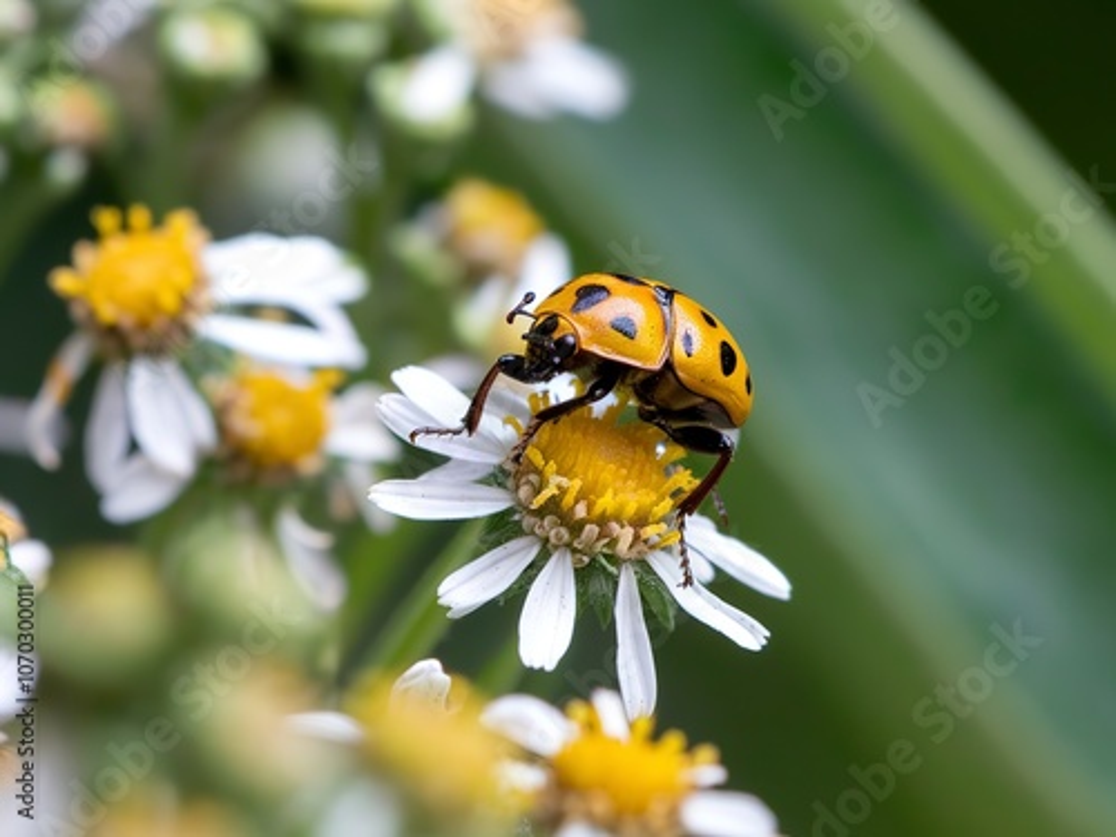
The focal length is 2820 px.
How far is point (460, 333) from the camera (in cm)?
9.3
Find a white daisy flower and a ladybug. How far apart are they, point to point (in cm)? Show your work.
White daisy flower: at (568, 523), depth ≈ 7.6 cm
Ladybug: at (635, 358), depth ≈ 7.7 cm
Offset across the image ≈ 0.5 cm
Depth offset = 7.7 - 7.6 = 0.1 cm
Distance = sqrt(offset across the image^2 + depth offset^2) = sqrt(0.5^2 + 0.1^2) = 0.5 cm
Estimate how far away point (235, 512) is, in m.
0.082
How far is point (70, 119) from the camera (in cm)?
9.0
